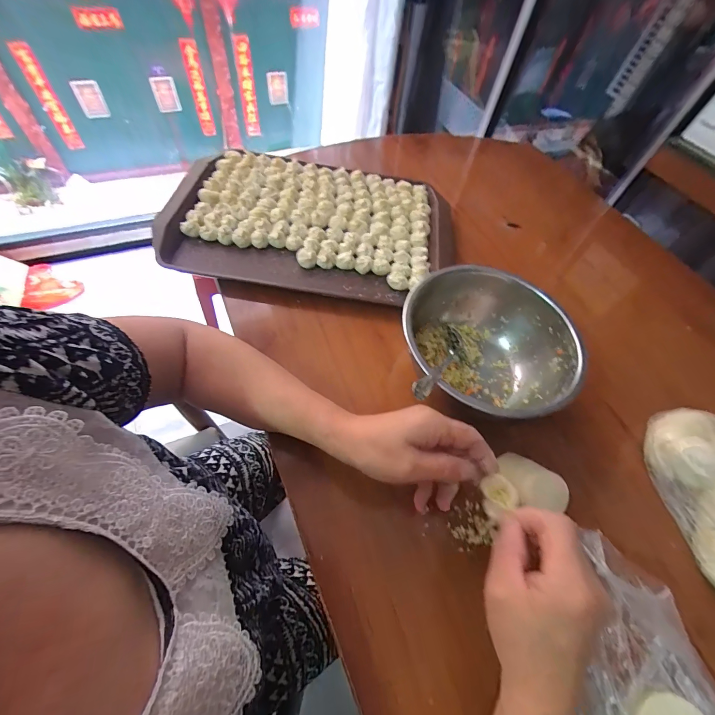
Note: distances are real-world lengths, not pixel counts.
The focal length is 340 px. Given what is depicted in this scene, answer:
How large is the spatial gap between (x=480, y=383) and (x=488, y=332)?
3.02 inches

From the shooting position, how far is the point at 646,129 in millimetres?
881

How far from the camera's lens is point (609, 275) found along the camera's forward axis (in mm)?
788

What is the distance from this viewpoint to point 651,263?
72.1 centimetres

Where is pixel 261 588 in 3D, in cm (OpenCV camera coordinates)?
(-9.3, 22.5, 32.8)

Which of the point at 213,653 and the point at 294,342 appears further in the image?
the point at 294,342

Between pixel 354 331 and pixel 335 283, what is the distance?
7.2 cm

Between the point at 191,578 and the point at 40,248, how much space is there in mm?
1930

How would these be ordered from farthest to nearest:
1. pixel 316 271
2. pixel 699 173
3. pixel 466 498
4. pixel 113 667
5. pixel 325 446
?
pixel 699 173 > pixel 316 271 > pixel 466 498 > pixel 325 446 > pixel 113 667

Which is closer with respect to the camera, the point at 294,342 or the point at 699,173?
the point at 294,342

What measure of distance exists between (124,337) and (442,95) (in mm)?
1509

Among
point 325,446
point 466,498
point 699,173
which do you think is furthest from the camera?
point 699,173

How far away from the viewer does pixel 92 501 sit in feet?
0.675

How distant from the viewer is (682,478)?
0.346m

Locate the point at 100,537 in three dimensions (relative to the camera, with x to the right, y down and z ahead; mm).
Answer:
(-152, 107, 200)

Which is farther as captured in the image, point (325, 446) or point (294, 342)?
point (294, 342)

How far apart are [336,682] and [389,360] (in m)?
0.877

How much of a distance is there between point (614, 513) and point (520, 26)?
3.656 feet

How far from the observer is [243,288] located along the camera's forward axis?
457 millimetres

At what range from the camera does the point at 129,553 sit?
211mm

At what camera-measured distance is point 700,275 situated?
0.655 m

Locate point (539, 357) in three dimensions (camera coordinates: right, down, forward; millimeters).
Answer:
(216, 0, 402)

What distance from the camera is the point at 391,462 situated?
10.48 inches
